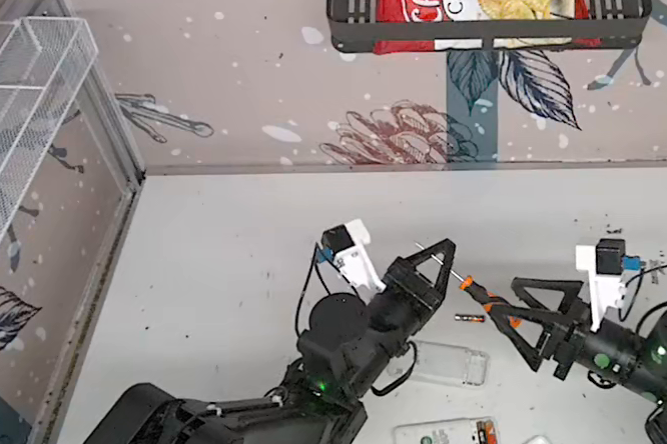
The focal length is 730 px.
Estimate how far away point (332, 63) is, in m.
1.132
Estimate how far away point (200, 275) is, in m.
1.100
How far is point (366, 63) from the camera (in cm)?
113.7
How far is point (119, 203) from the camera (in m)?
1.261
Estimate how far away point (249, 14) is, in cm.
106.6
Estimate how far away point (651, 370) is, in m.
0.714
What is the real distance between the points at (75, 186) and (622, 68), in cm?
87.3
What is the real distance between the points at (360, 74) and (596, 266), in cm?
57.4
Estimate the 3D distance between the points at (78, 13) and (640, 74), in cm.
84.9
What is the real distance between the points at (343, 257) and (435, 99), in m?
0.471
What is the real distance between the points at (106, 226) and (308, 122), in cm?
38.3
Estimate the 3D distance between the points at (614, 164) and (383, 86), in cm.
42.1
